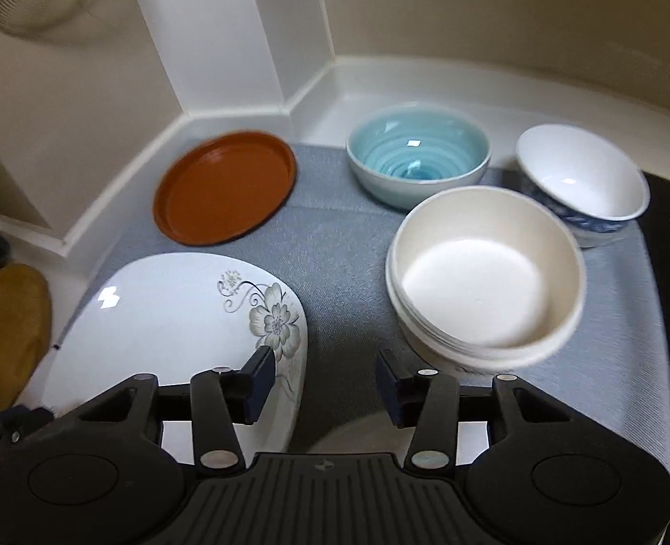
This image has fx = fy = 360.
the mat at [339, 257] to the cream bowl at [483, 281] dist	10.8 centimetres.
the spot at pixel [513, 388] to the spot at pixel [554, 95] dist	41.6 centimetres.
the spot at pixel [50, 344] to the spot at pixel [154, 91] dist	30.4 centimetres.
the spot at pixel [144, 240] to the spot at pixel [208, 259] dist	11.0 centimetres.
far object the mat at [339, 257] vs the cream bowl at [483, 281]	The mat.
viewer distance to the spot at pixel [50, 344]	27.9 centimetres.
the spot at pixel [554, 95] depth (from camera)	33.5 centimetres.
